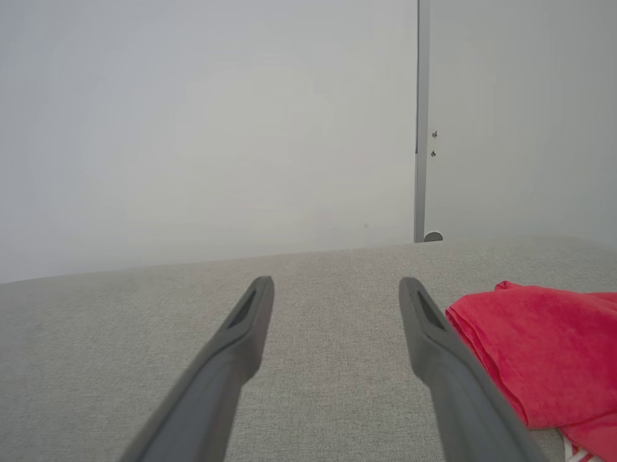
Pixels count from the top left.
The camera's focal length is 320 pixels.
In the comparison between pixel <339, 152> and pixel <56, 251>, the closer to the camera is pixel <339, 152>.
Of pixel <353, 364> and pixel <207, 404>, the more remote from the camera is pixel <353, 364>.
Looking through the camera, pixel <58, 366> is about 31.7 cm away.
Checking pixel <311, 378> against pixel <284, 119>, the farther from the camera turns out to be pixel <284, 119>.
